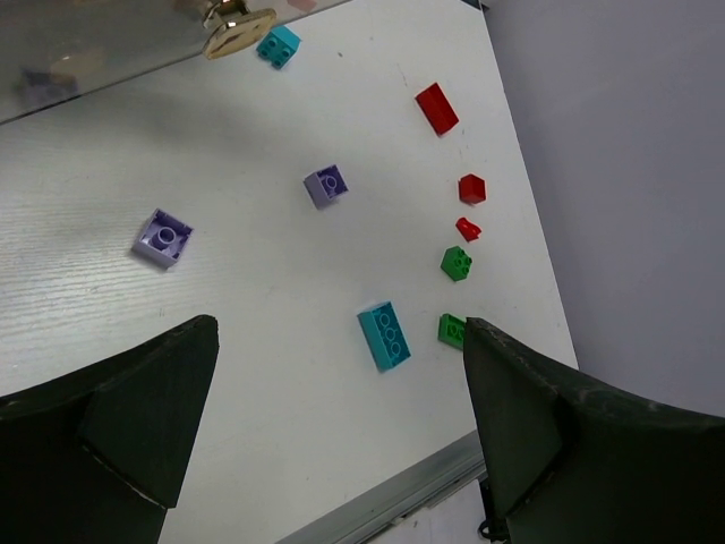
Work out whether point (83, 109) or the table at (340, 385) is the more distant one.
The table at (340, 385) is further away.
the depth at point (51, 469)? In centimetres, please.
Its depth is about 7.0 centimetres.
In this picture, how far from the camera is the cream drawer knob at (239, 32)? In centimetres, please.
About 20.1 centimetres.
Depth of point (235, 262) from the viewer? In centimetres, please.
Close to 39.2 centimetres.
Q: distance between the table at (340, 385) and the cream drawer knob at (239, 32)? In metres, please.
Roughly 0.322 metres in a straight line.
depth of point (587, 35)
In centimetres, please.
Point (587, 35) sits about 73.8 centimetres away.
